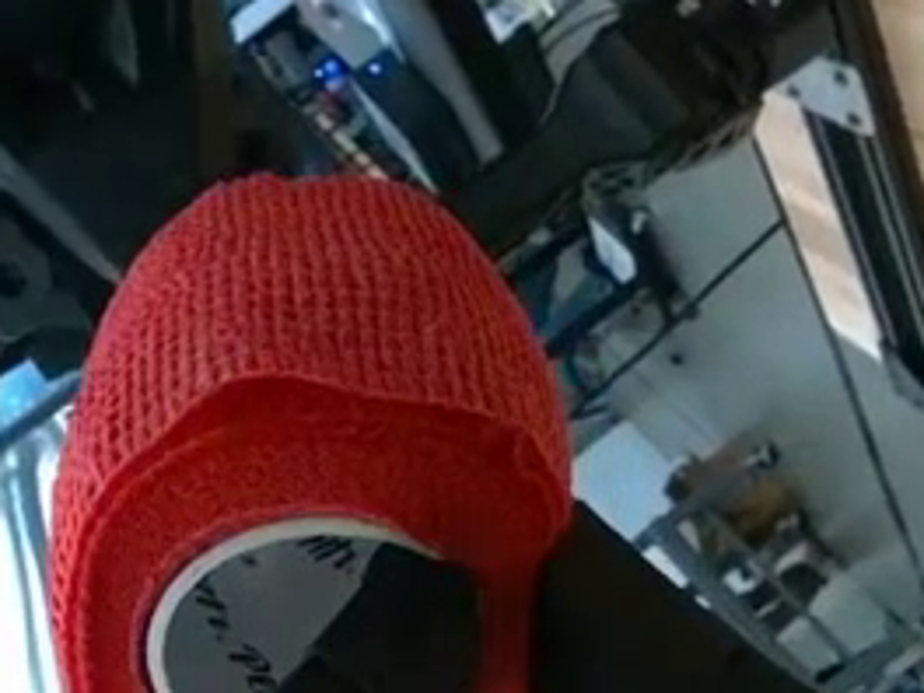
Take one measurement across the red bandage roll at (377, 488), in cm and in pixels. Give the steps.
True size: about 4.7 cm
Opposite edges: (60, 470), (567, 500)
Apparent size = sqrt((567 - 60)^2 + (500 - 470)^2) = 508 px
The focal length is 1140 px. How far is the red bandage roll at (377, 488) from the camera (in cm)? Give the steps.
Distance = focal length * true size / apparent size = 1140 * 4.7 / 508 = 10.5 cm
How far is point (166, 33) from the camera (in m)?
0.18
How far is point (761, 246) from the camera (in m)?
3.69
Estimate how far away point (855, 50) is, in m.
0.63
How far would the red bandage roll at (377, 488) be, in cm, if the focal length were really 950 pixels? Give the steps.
Distance = focal length * true size / apparent size = 950 * 4.7 / 508 = 8.8 cm
